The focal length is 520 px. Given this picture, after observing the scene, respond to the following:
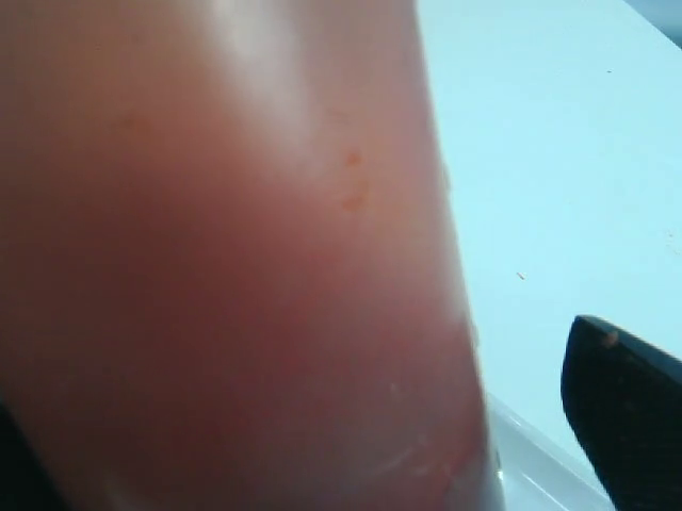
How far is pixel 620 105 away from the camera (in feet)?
1.43

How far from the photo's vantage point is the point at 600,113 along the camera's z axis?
1.383 feet

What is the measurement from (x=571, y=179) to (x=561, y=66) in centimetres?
15.3

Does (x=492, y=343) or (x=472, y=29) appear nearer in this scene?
(x=492, y=343)

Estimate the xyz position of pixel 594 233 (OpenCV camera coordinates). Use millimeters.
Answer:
(157, -1, 327)

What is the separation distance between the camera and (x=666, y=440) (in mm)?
77

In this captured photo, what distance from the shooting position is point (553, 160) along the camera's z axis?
36.8cm

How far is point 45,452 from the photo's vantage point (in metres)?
0.08

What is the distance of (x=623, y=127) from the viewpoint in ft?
1.36

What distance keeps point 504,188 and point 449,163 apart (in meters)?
0.04

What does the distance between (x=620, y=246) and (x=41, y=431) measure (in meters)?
0.33

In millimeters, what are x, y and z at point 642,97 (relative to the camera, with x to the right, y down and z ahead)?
(257, -117, 452)

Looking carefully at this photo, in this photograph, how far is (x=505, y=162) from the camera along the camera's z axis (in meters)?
0.36

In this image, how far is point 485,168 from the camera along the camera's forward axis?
347 mm

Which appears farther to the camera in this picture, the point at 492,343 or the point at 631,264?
the point at 631,264

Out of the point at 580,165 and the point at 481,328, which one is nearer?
the point at 481,328

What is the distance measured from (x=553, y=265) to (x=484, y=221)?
4.6cm

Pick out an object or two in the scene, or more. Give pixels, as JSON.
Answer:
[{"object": "bottle wall", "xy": [214, 267]}]
